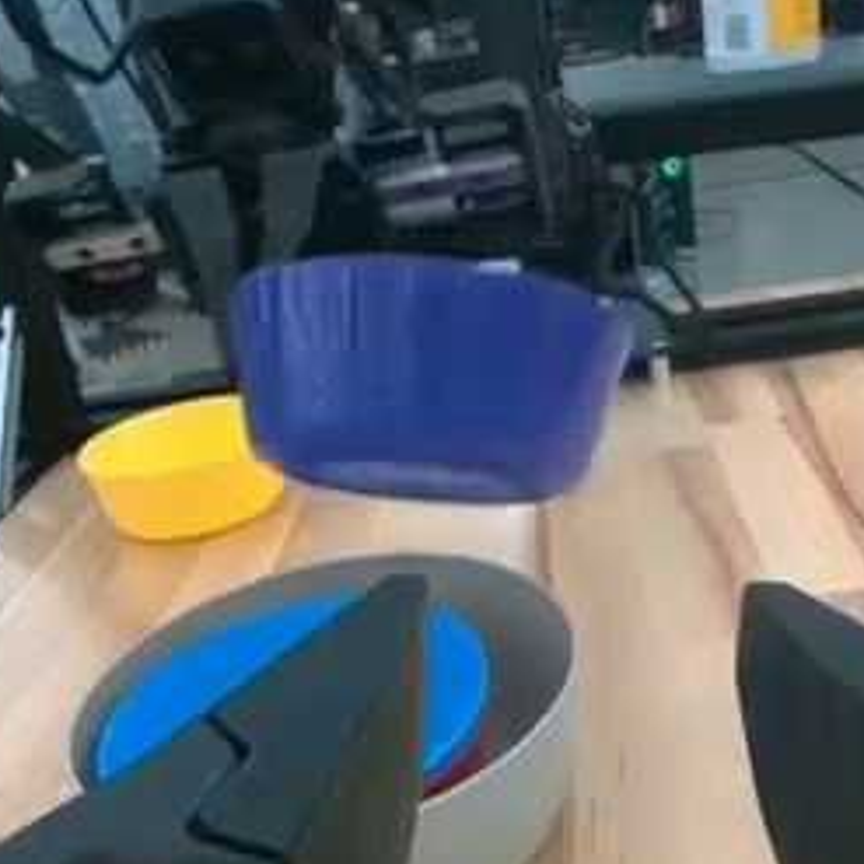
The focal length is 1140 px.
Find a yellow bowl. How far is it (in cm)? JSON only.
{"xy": [183, 473], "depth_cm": 59.7}
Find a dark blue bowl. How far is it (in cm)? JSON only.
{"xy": [425, 365], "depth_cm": 25.9}
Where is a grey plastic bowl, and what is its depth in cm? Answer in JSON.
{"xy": [480, 823], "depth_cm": 30.0}
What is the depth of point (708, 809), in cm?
35.8
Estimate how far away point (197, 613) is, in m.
0.406
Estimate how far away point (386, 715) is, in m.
0.081
